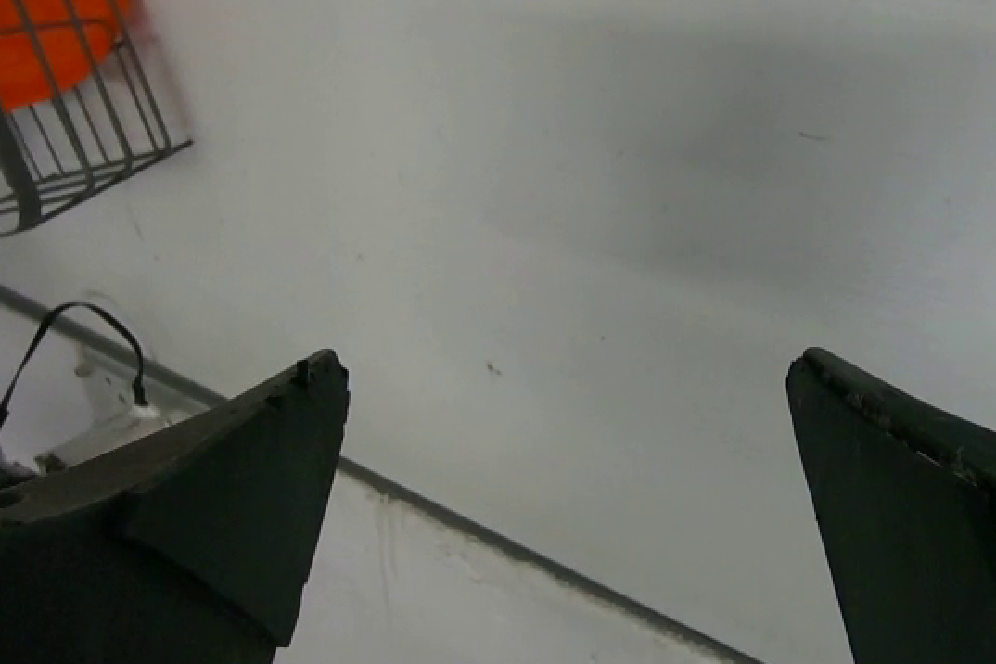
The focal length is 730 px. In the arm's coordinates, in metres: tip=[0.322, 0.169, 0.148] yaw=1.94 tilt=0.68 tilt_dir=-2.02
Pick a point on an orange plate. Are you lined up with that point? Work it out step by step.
Orange plate: pixel (12, 56)
Going straight down, the gripper lands at: (773, 175)
Error right in the picture: about -0.382 m
Error up in the picture: about 0.037 m
Picture right, in the arm's axes = (cos(yaw), sin(yaw)) = (cos(1.94), sin(1.94)) = (-0.361, 0.933)
Picture up, in the arm's axes = (-sin(yaw), cos(yaw)) = (-0.933, -0.361)
Move = error right * picture right + error up * picture up = -0.382 * (-0.361, 0.933) + 0.037 * (-0.933, -0.361) = (0.103, -0.370) m
New position = tip + move = (0.322, 0.169) + (0.103, -0.370) = (0.425, -0.201) m
Length of the move = sqrt(0.103^2 + (-0.370)^2) = 0.384 m
Lined up (within 0.02 m)? 0.384 >= 0.02, so no
